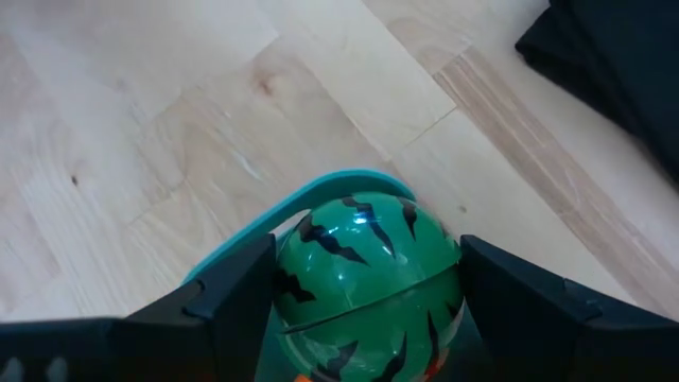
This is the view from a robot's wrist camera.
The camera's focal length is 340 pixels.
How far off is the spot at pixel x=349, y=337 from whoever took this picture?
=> 7.9 centimeters.
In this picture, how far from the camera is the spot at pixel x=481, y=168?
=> 16.0 centimeters.
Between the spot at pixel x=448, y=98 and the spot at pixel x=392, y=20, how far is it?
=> 5.0 centimeters.
